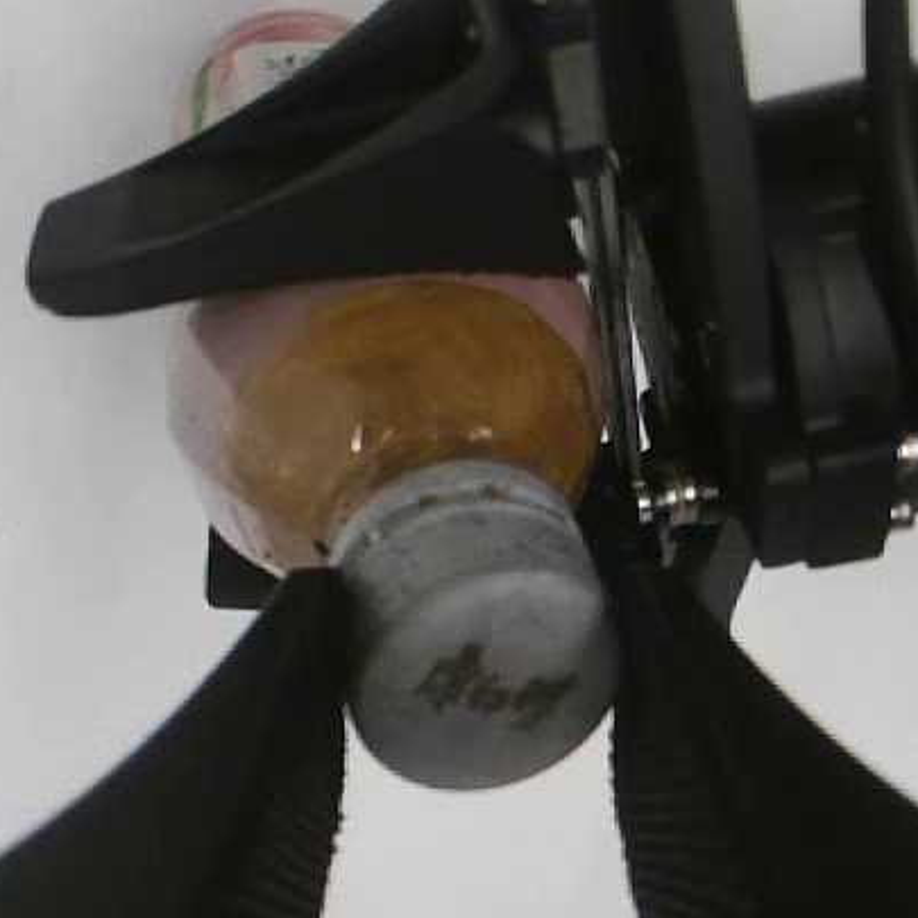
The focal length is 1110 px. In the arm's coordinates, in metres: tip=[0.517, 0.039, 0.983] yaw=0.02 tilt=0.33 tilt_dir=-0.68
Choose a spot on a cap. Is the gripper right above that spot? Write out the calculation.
Cap: pixel (472, 649)
Where the gripper would land: (486, 658)
Gap right in the image: about -0.004 m
Gap up in the image: about 0.013 m
Image right, in the arm's axes = (cos(yaw), sin(yaw)) = (cos(0.02), sin(0.02)) = (1.000, 0.020)
Image up, in the arm's axes = (-sin(yaw), cos(yaw)) = (-0.020, 1.000)
Move = gap right * image right + gap up * image up = -0.004 * (1.000, 0.020) + 0.013 * (-0.020, 1.000) = (-0.004, 0.013) m
Goal = tip + move = (0.517, 0.039) + (-0.004, 0.013) = (0.513, 0.052) m
Distance to move = sqrt((-0.004)^2 + 0.013^2) = 0.014 m
Lined up (within 0.02 m)? 0.014 < 0.02, so yes
